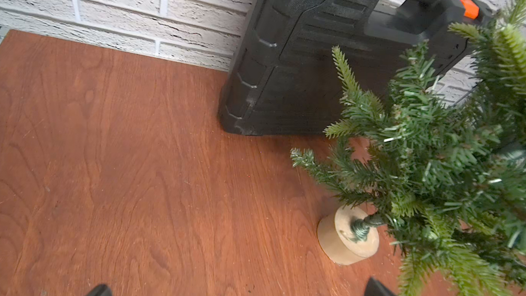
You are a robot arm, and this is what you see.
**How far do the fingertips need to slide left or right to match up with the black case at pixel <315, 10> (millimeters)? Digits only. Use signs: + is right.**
+83

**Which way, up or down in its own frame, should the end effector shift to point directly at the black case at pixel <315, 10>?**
up

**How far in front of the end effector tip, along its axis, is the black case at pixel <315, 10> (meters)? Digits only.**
0.252

